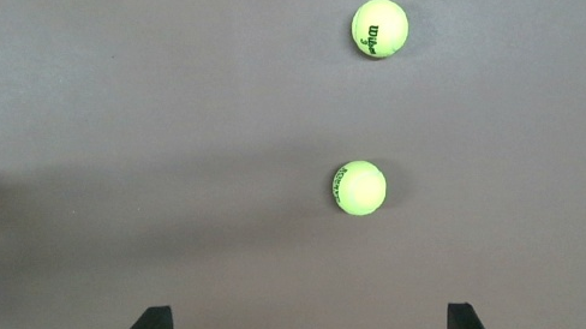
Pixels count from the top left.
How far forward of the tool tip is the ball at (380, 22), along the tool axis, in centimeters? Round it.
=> 39cm
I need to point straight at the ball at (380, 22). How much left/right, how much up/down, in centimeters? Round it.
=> 6cm to the right and 15cm up
